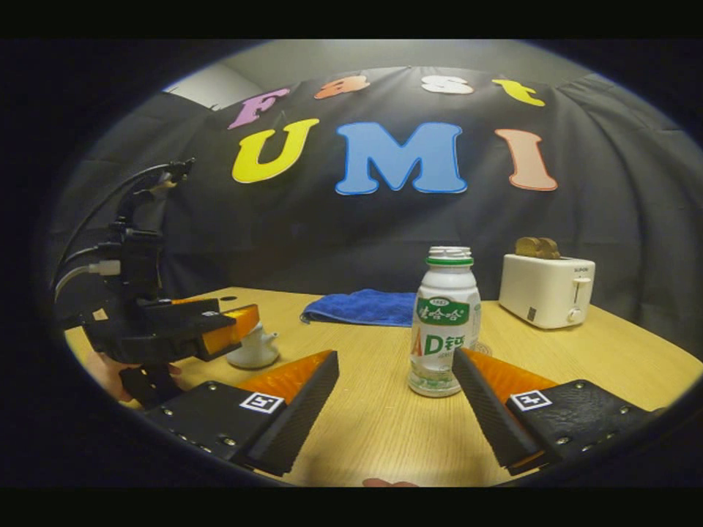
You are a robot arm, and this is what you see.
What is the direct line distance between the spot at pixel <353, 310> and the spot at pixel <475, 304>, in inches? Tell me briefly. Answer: Roughly 11.6in in a straight line.
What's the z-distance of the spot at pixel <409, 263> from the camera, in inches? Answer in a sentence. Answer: The camera is 22.0in from the spot at pixel <409, 263>.
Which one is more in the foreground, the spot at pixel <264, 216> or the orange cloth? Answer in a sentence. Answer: This image doesn't seem to have an orange cloth in it.
